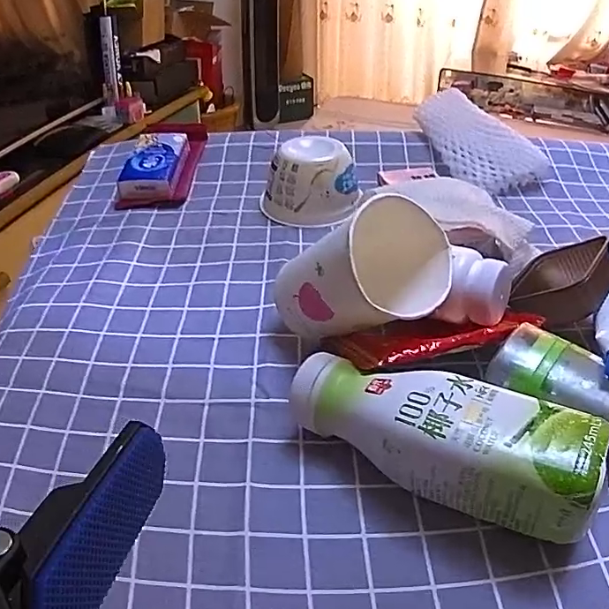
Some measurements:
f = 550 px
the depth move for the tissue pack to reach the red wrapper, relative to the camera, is closer
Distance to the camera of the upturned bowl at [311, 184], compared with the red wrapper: farther.
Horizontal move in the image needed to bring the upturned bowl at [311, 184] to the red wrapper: right.
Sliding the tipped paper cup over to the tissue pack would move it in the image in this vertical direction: up.
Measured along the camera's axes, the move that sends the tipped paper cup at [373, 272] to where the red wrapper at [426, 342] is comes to 1.1in to the right, 1.4in down and 0.3in forward.
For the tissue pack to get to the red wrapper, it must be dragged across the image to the right.
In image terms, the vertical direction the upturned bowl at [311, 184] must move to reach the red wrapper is down.
